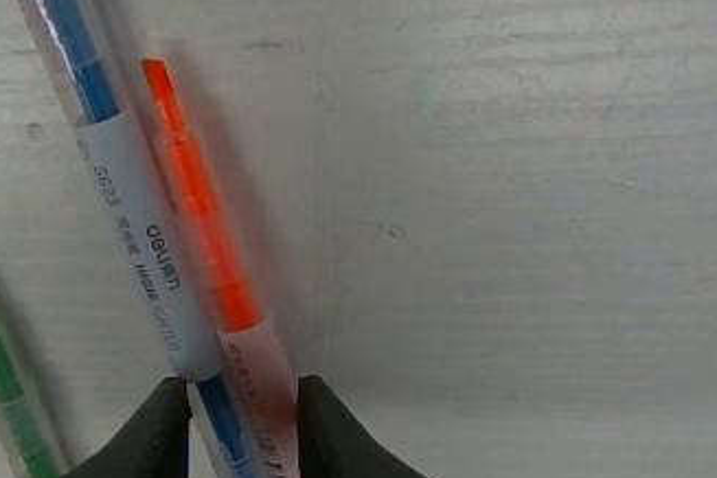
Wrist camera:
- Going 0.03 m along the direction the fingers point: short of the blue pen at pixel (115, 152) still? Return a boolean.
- False
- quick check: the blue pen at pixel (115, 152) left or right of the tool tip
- Left
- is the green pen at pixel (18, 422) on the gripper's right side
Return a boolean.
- False
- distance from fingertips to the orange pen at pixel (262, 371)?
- 4 mm
